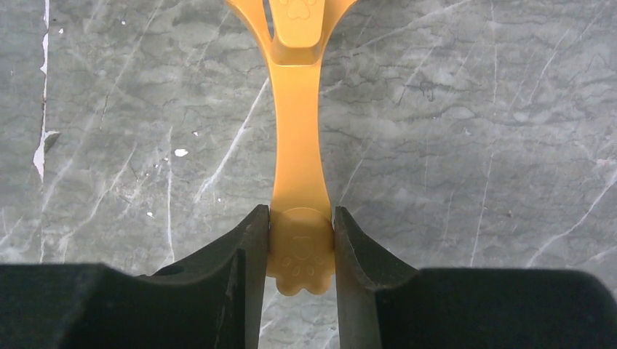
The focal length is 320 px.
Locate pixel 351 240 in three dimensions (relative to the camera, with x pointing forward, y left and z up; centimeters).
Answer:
(9.9, -1.2, -2.1)

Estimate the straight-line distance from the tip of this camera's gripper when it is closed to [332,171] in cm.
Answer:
6.0

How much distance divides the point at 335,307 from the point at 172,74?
7.29 inches

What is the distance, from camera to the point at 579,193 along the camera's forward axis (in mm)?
212

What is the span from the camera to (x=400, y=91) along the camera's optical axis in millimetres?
196

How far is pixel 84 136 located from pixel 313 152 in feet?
0.510

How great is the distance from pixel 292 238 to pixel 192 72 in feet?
0.401

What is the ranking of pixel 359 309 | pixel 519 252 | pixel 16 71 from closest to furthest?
pixel 359 309 → pixel 16 71 → pixel 519 252

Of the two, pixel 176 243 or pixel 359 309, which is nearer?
pixel 359 309

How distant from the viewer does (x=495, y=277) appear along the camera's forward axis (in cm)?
3.4

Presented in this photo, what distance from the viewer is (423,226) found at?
0.694 ft

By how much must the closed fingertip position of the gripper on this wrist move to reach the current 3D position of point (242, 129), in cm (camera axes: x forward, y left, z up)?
(4.8, 3.9, 4.6)

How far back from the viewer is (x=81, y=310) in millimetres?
34

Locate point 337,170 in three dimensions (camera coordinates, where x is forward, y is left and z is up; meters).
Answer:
(0.203, -0.015, 0.002)

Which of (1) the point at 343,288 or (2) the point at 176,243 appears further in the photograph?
(2) the point at 176,243

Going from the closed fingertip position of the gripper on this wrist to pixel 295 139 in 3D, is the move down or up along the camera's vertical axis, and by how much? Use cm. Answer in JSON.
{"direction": "up", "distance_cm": 3.3}

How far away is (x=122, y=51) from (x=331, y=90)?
0.127m

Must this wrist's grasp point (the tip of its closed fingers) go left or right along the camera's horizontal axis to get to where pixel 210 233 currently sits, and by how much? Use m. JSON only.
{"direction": "left", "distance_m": 0.062}

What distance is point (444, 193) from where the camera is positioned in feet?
0.684

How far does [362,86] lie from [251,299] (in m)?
0.142

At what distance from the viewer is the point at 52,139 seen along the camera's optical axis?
0.194 metres

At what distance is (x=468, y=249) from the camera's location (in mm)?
215

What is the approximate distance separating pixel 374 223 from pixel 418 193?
3.5 centimetres

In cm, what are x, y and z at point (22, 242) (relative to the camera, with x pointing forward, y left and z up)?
(20.4, 19.0, -4.5)

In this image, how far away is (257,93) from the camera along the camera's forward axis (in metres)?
0.194

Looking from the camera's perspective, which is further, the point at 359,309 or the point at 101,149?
the point at 101,149

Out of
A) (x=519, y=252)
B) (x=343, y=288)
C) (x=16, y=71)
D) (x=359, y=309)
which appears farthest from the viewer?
(x=519, y=252)
